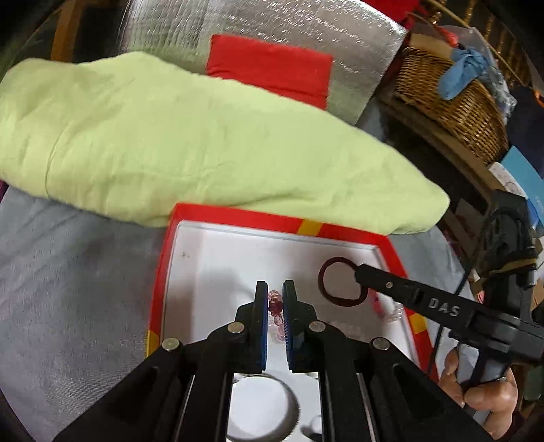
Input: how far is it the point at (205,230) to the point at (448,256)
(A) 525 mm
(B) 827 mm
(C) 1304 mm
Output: A
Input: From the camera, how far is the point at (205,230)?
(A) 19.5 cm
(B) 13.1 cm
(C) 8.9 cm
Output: A
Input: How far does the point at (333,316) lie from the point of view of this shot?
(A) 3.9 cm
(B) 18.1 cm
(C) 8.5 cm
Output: B
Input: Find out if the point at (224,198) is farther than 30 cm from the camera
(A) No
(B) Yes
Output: A
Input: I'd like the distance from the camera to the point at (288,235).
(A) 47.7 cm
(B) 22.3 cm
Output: B
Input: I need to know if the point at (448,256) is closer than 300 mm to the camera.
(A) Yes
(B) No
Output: B
